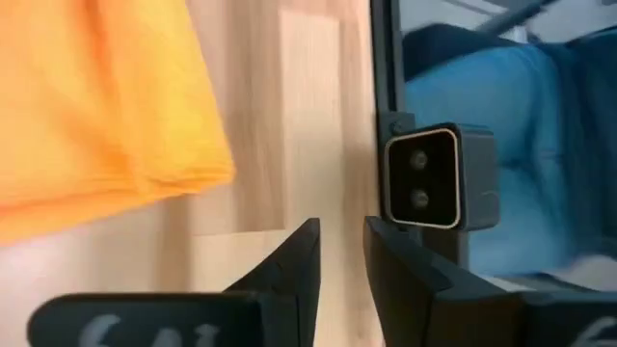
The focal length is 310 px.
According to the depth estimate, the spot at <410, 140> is 15 centimetres from the camera.
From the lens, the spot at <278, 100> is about 15 centimetres away.
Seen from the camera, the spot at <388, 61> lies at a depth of 18 centimetres.
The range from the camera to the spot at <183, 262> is 13 centimetres.
